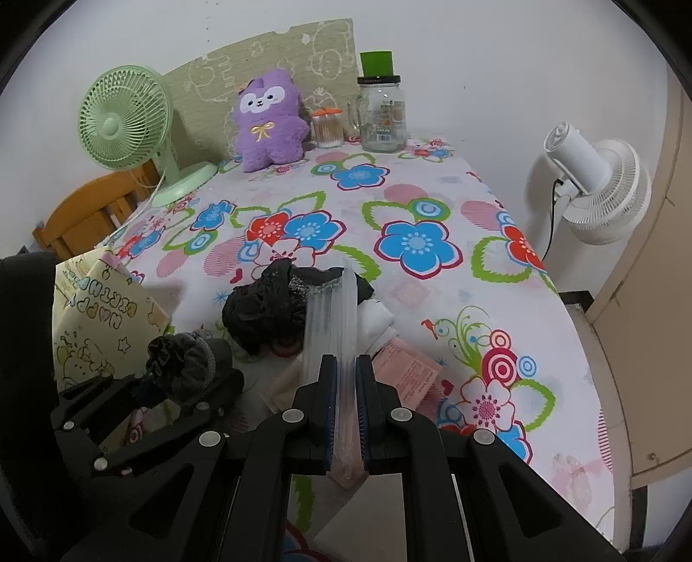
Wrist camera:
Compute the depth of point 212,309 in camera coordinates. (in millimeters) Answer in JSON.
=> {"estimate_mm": 220}
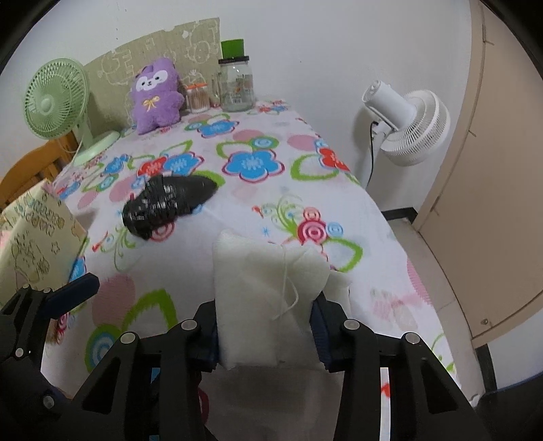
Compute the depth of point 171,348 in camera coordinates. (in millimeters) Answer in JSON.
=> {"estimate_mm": 61}
